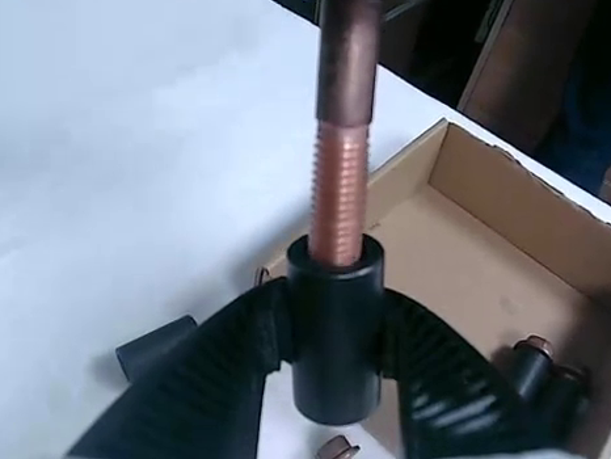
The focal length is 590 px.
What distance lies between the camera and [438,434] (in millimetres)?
87

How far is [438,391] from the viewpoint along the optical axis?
0.097 m

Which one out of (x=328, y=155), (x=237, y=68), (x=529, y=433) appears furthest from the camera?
(x=237, y=68)

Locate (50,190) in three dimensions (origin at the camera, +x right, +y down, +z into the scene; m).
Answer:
(-0.132, -0.020, 0.319)

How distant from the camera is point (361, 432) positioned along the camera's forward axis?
0.864 feet

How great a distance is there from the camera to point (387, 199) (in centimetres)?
33.6

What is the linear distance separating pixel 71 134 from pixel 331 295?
0.273 metres

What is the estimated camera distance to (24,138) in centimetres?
33.9

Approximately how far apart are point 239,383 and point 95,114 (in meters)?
0.296

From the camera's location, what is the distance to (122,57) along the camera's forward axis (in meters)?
0.396

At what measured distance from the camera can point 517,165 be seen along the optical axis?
0.326 meters

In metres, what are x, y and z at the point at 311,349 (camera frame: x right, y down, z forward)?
(0.001, 0.026, 0.129)

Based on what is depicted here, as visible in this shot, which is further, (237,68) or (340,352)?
(237,68)

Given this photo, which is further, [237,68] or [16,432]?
[237,68]

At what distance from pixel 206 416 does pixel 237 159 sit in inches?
10.72

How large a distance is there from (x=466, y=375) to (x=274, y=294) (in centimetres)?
4.6

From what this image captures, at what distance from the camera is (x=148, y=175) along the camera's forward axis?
33.7cm

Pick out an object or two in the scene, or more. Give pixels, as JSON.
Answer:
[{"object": "loose black sleeve", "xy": [157, 352]}]
